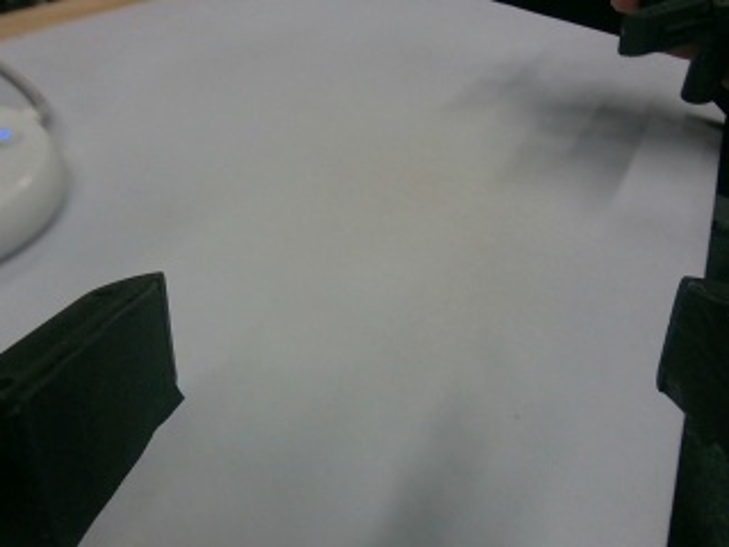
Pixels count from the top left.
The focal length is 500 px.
Prompt: Where along the depth axis is the spot at pixel 557,463, counting from the camera?
A. 112 mm B. 187 mm
Response: B. 187 mm

Prompt: Based on this photo, what's the distance between the spot at pixel 171,103 and the spot at pixel 557,463?
A. 656 mm B. 316 mm C. 1363 mm D. 152 mm
Response: B. 316 mm

Prompt: Can you estimate how far the spot at pixel 716,368 is from the spot at pixel 420,340?
A. 150 mm B. 216 mm
Response: A. 150 mm

